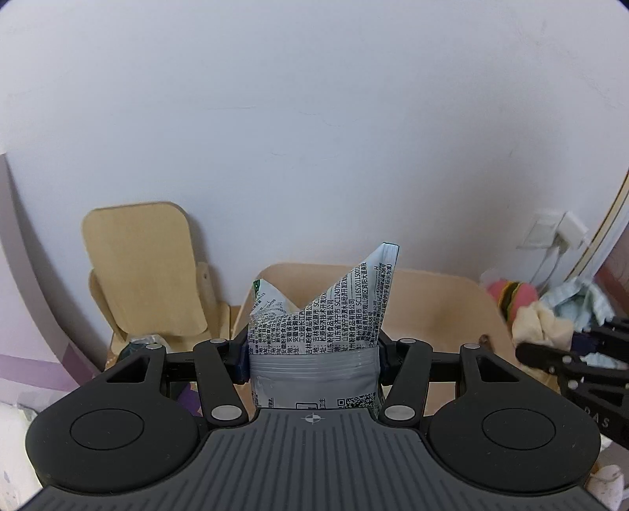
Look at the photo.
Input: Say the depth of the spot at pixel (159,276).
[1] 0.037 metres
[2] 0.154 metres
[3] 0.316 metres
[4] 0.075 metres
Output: 3
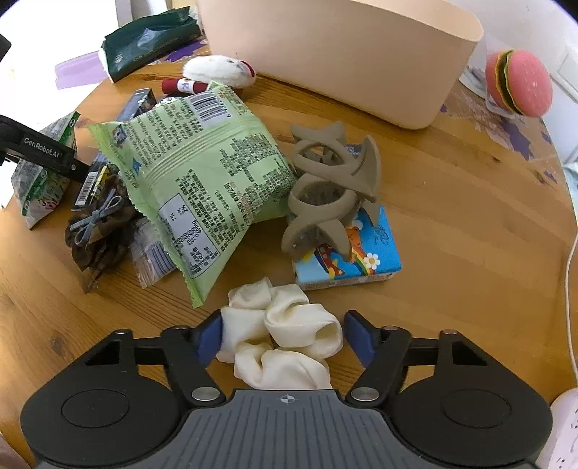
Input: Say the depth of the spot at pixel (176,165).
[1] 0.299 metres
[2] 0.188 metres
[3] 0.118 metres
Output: 3
